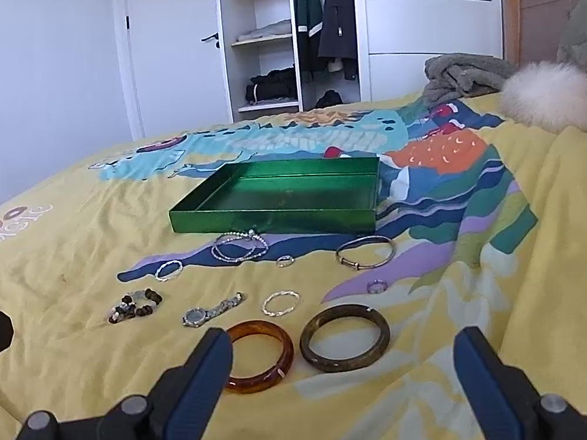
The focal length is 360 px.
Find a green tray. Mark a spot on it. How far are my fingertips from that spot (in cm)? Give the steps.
Where the fingertips would meet: pixel (346, 332), depth ~ 12.9 cm
Green tray: pixel (317, 194), depth ~ 59.1 cm
Forward = object depth - fingertip depth = 59.1 - 12.9 = 46.2 cm
Right of the fingertips ~ -4.4 cm
Down from the fingertips ~ -10.0 cm
Straight-line distance = sqrt(forward**2 + right**2 + down**2) = sqrt(46.2**2 + (-4.4)**2 + (-10.0)**2) = 47.5 cm
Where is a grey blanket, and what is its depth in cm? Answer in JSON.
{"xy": [454, 76], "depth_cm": 91.6}
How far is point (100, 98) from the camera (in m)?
2.08
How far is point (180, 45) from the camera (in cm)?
215.4
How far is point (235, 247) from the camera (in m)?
0.46
